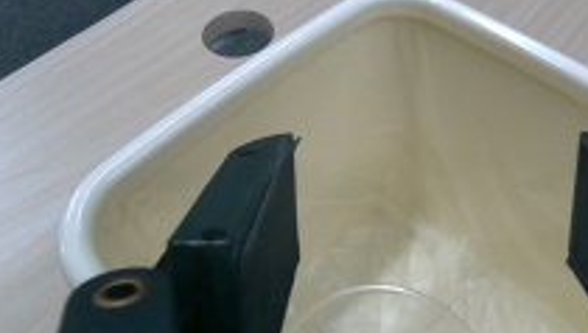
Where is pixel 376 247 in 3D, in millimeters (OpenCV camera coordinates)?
(43, 41, 309)

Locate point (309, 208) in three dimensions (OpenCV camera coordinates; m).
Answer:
(0.008, 0.018, 0.267)

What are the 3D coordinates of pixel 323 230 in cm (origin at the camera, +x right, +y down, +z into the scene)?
(1.5, 3.0, 29.0)

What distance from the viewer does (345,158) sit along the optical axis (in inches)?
10.23

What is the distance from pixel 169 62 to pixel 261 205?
13.96 inches

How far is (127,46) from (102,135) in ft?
0.258

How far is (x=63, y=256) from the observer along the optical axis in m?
0.160

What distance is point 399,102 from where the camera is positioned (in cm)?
25.6

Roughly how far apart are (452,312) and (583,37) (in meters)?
0.237

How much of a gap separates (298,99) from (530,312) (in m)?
0.160

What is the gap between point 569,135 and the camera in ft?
0.683

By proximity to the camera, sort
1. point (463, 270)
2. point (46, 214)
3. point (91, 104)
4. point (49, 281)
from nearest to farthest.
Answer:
point (463, 270) < point (49, 281) < point (46, 214) < point (91, 104)

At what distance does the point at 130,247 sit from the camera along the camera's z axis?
0.617ft

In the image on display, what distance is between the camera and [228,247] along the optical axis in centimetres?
7.3

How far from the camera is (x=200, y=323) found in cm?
7.6

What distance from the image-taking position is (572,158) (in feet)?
0.703

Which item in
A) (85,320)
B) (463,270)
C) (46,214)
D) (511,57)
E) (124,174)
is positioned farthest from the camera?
(46,214)

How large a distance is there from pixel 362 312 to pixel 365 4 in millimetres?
151

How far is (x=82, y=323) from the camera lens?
0.066 m

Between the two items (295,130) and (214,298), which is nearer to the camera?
(214,298)

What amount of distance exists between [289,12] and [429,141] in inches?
8.23

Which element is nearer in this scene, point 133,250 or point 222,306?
point 222,306

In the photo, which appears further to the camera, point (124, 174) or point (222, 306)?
point (124, 174)
